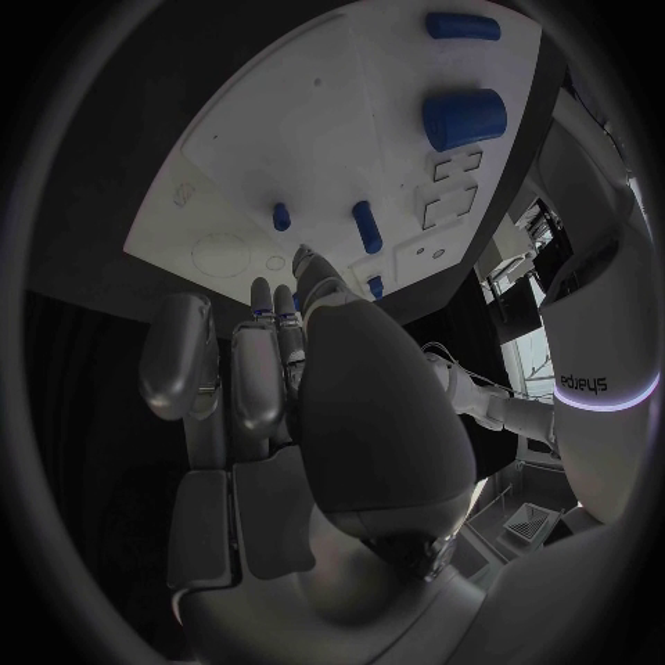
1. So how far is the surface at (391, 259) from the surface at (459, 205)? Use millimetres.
119 mm
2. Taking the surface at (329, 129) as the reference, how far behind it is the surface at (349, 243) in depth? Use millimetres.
113 mm
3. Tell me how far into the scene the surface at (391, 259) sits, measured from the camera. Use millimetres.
264 mm
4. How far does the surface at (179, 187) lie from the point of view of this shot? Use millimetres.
92 mm
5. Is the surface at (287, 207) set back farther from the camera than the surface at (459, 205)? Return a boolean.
false
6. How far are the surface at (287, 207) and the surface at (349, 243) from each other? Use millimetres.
89 mm
